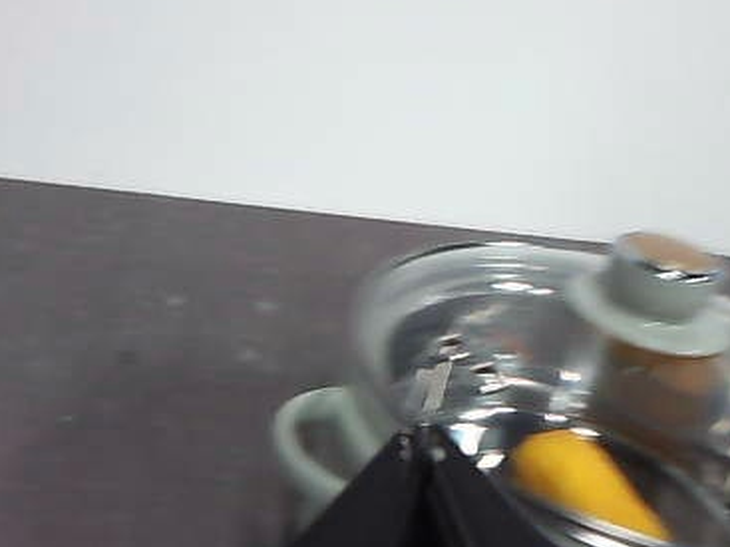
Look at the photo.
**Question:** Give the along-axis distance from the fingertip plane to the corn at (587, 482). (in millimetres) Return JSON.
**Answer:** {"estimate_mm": 228}

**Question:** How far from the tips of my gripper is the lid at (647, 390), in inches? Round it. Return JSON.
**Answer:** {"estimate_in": 12}

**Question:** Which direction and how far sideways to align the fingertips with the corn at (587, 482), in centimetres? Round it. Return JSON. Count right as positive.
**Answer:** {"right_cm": 7}

